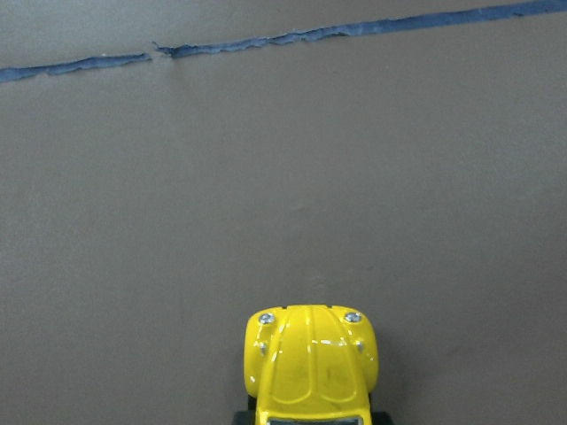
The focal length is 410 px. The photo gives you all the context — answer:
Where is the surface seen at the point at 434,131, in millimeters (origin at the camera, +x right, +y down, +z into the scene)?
(76, -42, 209)

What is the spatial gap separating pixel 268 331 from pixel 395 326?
0.214 ft

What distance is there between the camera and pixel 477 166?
20.2 centimetres

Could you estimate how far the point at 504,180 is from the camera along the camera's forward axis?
19.9cm

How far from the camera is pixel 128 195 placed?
0.201 m

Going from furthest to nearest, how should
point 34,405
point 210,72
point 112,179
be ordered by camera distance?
point 210,72, point 112,179, point 34,405

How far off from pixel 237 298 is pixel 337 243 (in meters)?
0.052

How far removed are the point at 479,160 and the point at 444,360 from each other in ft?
0.321

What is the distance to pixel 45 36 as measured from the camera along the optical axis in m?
0.238

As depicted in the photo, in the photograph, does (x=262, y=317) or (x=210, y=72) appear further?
(x=210, y=72)

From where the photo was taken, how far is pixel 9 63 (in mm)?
232

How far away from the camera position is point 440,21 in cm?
23.4

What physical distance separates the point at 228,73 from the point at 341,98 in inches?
2.50

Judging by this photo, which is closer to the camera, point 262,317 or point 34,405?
point 262,317

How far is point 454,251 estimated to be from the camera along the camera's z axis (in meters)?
0.187

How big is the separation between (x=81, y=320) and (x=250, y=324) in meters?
0.085

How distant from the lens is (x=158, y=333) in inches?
7.00

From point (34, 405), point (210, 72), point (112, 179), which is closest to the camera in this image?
point (34, 405)

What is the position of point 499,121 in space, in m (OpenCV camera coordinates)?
(0.110, -0.048, 0.210)

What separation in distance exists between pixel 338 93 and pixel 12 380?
0.202 m

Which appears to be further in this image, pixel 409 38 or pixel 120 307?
pixel 409 38

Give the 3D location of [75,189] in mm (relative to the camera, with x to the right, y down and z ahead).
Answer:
(-103, -13, 203)

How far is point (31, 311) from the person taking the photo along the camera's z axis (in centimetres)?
18.3
